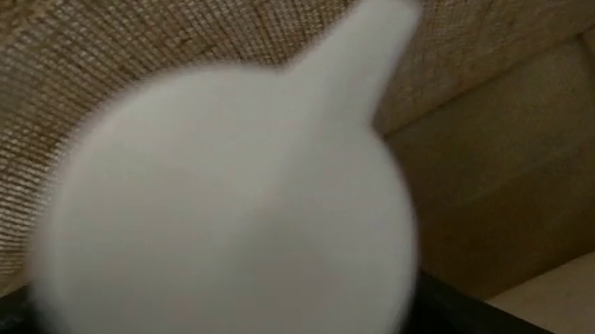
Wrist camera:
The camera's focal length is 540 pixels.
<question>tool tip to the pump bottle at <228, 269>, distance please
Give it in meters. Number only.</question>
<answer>0.045</answer>
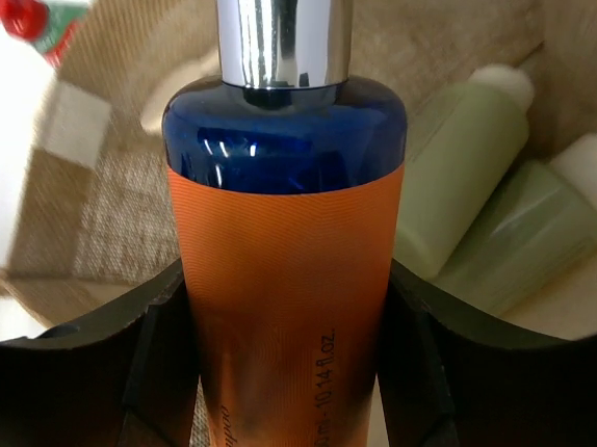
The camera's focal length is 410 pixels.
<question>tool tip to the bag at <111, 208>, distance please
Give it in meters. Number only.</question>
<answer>0.106</answer>
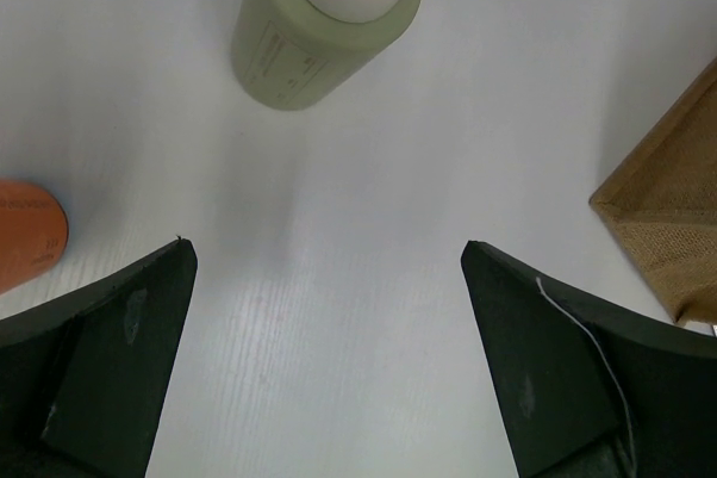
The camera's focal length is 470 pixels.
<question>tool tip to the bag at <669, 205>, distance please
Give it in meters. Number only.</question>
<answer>0.301</answer>
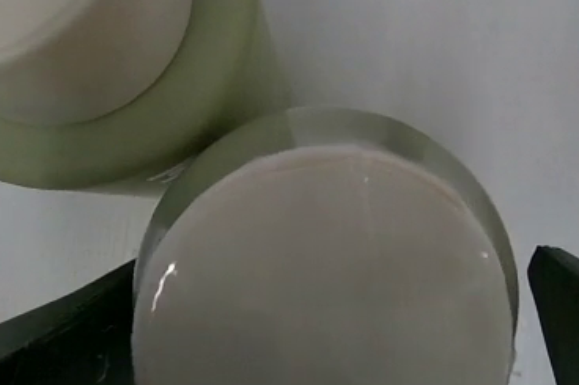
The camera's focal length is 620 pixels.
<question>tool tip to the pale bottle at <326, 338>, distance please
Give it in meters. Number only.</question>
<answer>0.075</answer>
